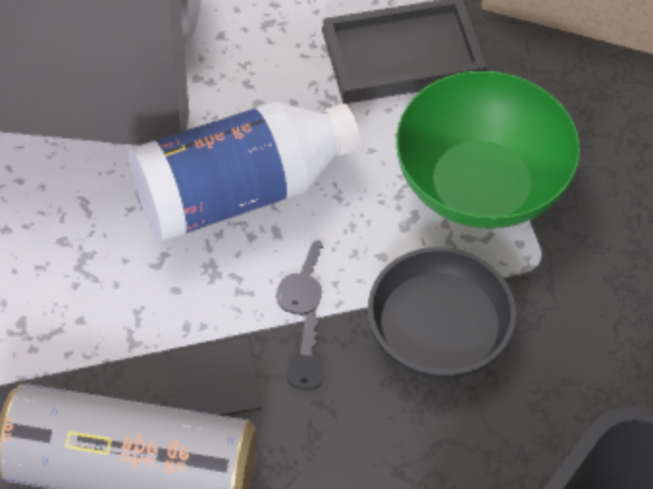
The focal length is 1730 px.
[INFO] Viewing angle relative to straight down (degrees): 33
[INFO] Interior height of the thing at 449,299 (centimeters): 1.5
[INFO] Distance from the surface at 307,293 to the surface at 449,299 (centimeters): 8.4
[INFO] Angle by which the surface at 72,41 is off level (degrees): 90
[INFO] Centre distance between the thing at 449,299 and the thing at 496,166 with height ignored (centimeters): 10.6
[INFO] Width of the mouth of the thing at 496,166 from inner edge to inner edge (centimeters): 10.8
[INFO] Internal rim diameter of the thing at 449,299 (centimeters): 7.9
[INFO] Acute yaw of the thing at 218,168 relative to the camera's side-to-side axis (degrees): 23
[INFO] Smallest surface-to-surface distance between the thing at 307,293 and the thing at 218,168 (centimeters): 3.0
